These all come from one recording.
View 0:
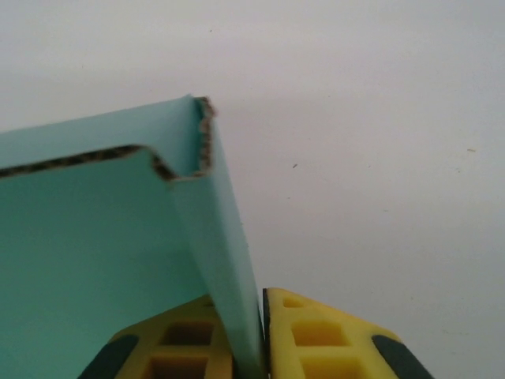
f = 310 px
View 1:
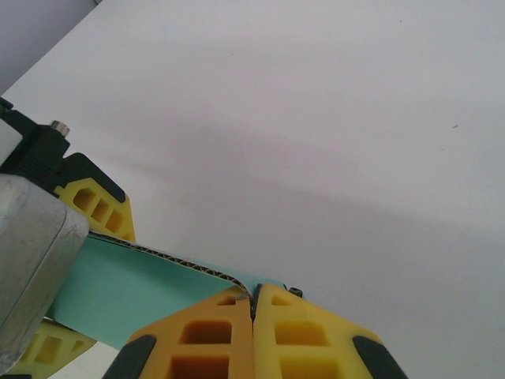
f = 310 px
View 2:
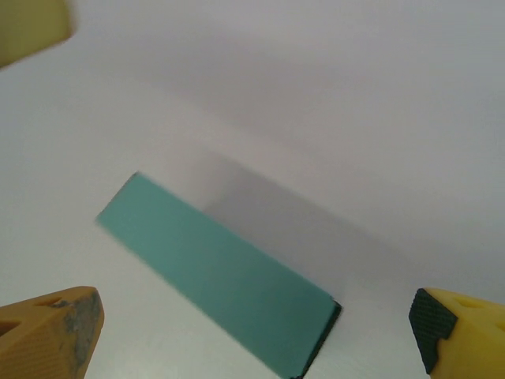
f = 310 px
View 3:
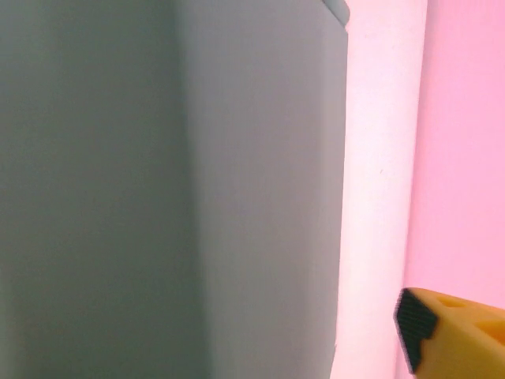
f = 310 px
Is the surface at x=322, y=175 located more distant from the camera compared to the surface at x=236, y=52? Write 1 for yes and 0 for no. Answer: 1
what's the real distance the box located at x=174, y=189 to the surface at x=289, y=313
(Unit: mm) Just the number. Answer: 120
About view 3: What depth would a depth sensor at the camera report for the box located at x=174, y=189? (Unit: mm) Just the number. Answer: 110
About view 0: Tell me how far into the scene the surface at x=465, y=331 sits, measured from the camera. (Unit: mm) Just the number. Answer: 173
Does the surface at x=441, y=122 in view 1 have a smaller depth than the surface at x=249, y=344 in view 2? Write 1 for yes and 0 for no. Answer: 0
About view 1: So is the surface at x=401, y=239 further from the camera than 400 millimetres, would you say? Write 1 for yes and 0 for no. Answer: 0
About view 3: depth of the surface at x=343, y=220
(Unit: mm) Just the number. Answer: 231
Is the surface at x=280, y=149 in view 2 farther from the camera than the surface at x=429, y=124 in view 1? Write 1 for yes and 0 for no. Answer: 1
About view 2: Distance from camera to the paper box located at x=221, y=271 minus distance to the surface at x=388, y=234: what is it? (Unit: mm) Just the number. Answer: -87
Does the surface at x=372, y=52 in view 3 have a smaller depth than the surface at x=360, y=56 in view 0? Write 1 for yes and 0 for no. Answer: 1
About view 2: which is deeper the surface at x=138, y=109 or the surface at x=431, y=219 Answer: surface at x=138, y=109
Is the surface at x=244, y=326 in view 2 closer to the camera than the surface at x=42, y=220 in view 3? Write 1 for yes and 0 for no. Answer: 0
